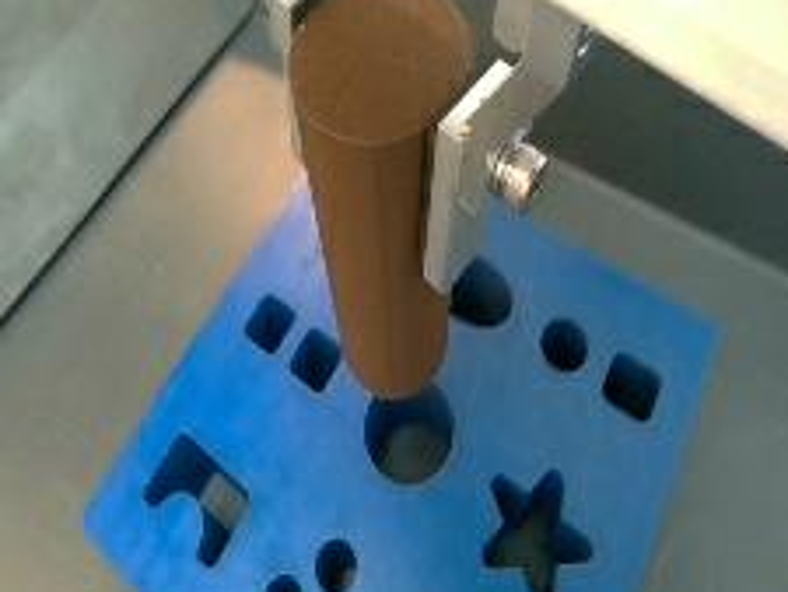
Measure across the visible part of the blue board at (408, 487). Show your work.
Actual span ≈ 24.0 cm
Edges: (150, 403), (643, 564)
Apparent span = √((643 − 150)² + (564 − 403)²) = 519 px
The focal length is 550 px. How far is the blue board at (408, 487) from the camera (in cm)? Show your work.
Depth = focal length × actual span / apparent span = 550 × 24.0 / 519 = 25.4 cm
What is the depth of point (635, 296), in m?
0.27
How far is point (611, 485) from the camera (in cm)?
23.9
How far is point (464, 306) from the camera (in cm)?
32.1
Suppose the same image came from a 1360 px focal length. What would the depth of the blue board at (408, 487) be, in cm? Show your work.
Depth = focal length × actual span / apparent span = 1360 × 24.0 / 519 = 62.9 cm
